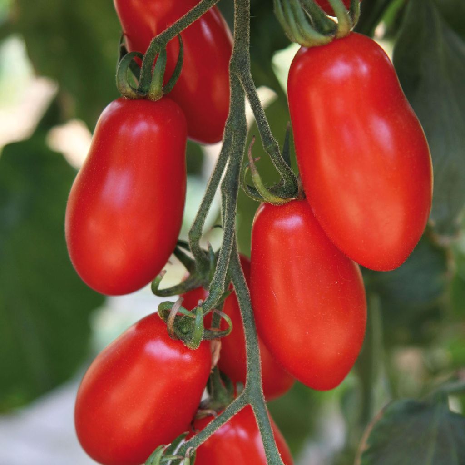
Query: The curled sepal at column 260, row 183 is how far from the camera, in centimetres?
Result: 31
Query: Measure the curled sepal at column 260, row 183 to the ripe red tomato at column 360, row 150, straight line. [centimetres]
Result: 3
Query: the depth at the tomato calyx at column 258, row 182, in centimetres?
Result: 31
